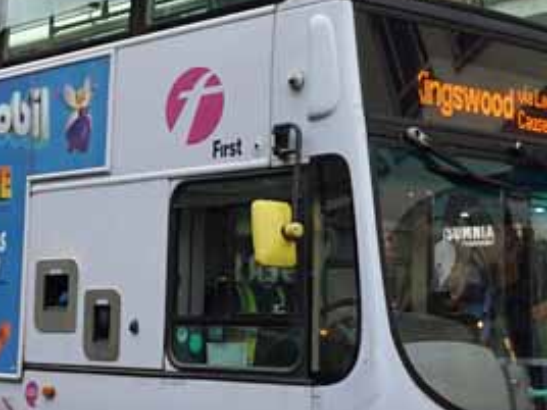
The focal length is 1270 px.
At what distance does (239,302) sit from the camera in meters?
6.47

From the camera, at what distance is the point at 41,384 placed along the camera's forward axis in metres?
7.57

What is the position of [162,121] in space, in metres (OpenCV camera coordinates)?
(-0.61, -0.46, 6.98)

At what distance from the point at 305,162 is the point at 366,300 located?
29.5 inches

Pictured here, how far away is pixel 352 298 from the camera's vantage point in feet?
19.3

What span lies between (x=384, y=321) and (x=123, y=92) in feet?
7.54

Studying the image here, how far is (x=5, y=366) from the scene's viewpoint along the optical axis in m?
7.85

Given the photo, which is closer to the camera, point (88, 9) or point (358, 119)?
point (358, 119)

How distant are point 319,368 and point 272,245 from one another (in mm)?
622

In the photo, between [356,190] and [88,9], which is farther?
[88,9]

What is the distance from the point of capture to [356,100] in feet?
19.7

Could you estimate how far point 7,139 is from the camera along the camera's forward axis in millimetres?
8032

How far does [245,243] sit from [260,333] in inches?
18.6

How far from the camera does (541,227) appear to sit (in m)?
6.64

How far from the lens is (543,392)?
6349mm

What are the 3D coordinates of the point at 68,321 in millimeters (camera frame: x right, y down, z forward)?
(-1209, 686, 7460)

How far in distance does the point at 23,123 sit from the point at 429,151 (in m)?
2.92

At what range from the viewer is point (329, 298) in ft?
19.5

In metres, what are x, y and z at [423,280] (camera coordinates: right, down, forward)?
(0.70, 0.36, 6.03)

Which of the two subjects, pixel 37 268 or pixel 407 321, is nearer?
pixel 407 321

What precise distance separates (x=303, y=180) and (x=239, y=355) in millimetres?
981
